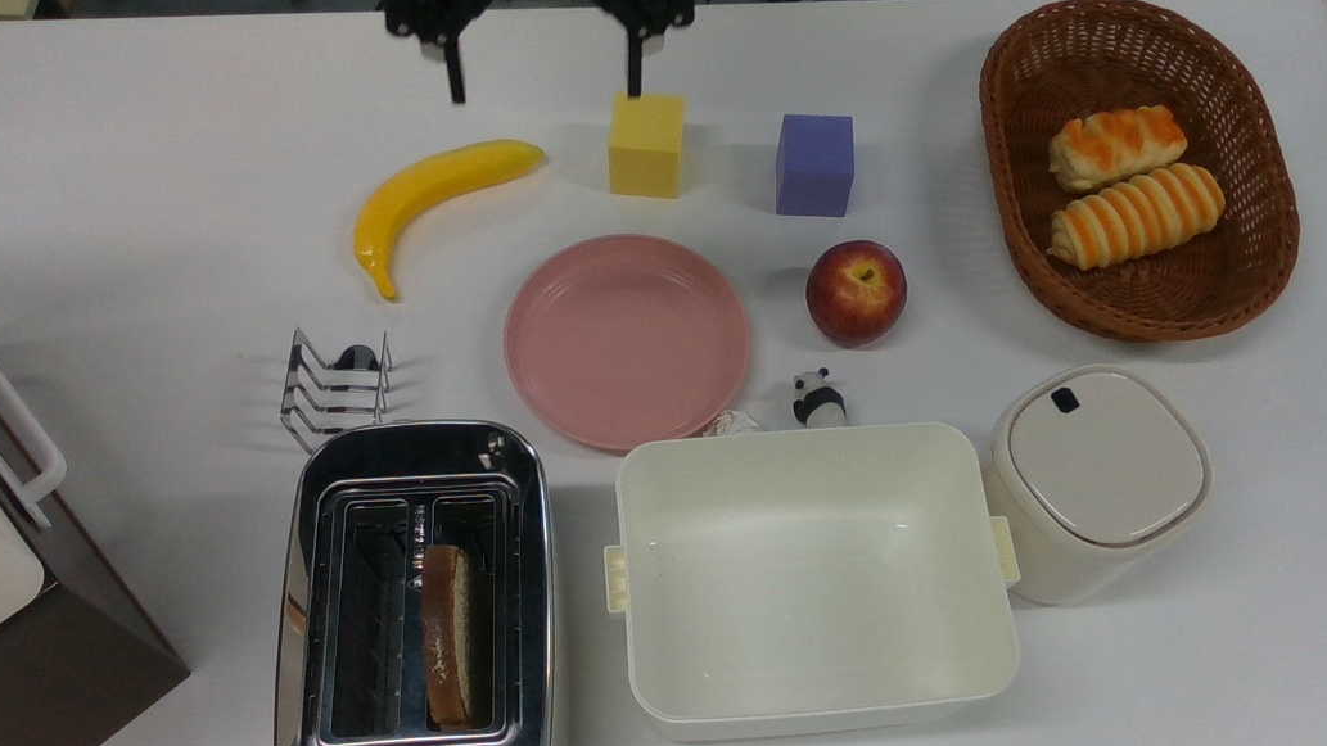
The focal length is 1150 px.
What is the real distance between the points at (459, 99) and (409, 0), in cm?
6.3
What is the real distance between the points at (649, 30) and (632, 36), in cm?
0.9
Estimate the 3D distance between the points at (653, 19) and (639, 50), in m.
0.02
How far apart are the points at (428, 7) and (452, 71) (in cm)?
3.2
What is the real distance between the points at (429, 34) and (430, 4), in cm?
1.8
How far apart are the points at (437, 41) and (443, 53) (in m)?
0.01
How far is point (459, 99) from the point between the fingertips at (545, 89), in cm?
4.7
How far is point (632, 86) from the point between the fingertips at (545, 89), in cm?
4.8
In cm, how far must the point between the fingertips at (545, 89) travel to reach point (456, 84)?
4.9
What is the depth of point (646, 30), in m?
0.57
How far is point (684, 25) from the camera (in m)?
0.57
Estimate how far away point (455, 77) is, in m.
0.59
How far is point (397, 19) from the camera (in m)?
0.55
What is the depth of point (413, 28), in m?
0.56
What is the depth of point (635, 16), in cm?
56.7
